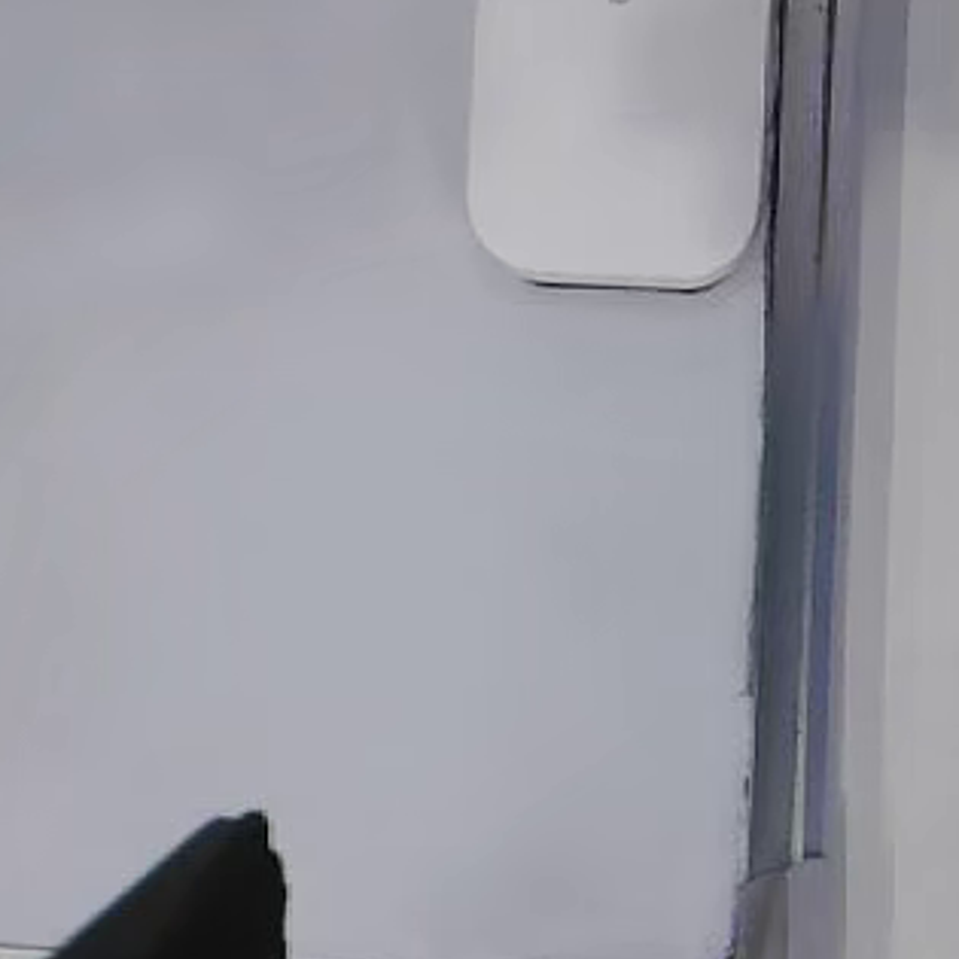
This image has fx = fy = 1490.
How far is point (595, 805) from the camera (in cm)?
32.3
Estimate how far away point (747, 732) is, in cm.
32.2
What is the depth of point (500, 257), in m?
0.318
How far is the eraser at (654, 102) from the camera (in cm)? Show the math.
True size ≈ 6.3 cm
Edge pixels: (471, 94), (766, 107)
Size in the image = √((766 − 471)² + (107 − 94)²) = 295 px
Distance from the camera = focal length × true size / size in the image = 1490 × 6.3 / 295 = 31.8 cm
